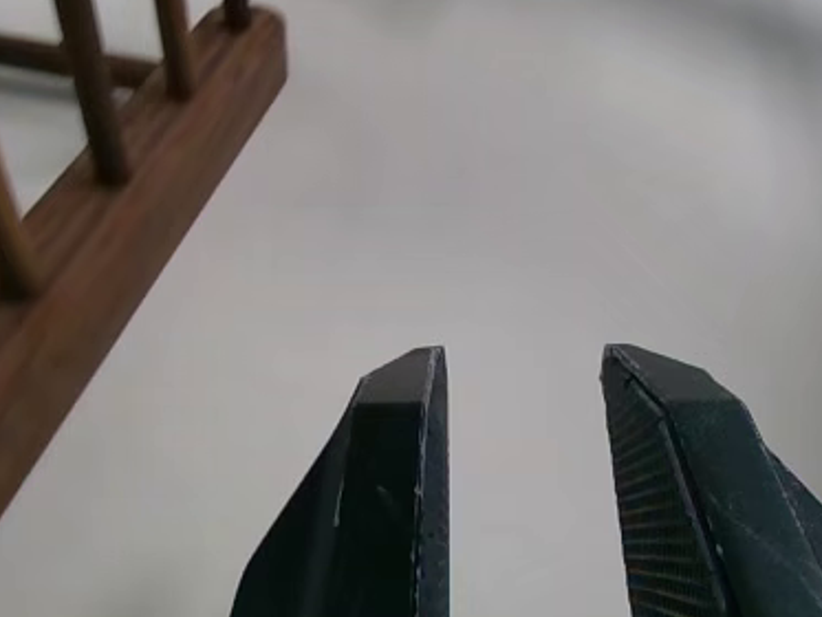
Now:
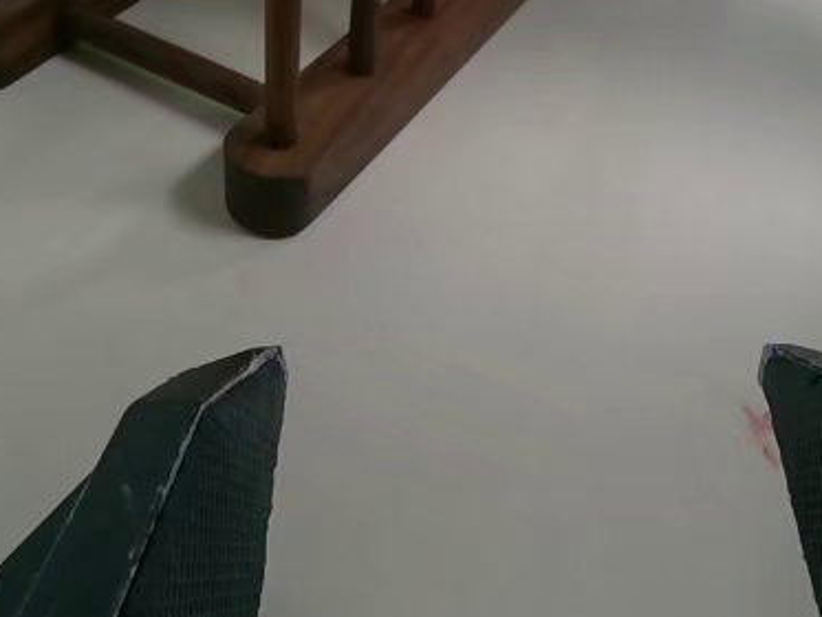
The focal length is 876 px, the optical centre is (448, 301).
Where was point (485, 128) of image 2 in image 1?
[160, 434]
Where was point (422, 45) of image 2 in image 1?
[25, 349]
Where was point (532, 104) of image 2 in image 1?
[228, 368]
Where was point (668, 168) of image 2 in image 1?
hidden
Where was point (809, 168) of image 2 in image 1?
hidden
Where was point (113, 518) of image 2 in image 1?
on the gripper
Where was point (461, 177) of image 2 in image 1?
[124, 542]
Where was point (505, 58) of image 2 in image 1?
[186, 297]
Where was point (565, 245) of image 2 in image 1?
out of view
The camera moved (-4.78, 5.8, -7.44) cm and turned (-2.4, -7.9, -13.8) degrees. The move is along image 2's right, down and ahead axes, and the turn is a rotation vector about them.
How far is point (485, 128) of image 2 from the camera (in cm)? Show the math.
Same point in image 1: (160, 434)
Lens distortion: small
Without the rotation = (160, 434) rotated by (2.4, 7.9, 13.8) degrees = (271, 337)
Parallax in x = 271 − 485 = -214 px
Pixels from centre = 271 − 448 = -177 px
Depth = (focal length × move right − pixels from centre × move ahead) / parallax = (876 × (-4.78) − (-177) × (-7.44)) / (-214) = (-4187.28 − 1316.88) / (-214) = -5504.16 / (-214) = 25.7 cm
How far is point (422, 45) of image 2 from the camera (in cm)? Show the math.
Same point in image 1: (25, 349)
Lens distortion: small
Without the rotation = (25, 349) rotated by (2.4, 7.9, 13.8) degrees = (169, 228)
Parallax in x = 169 − 422 = -253 px
Pixels from centre = 169 − 448 = -279 px
Depth = (focal length × move right − pixels from centre × move ahead) / parallax = (876 × (-4.78) − (-279) × (-7.44)) / (-253) = (-4187.28 − 2075.76) / (-253) = -6263.04 / (-253) = 24.8 cm
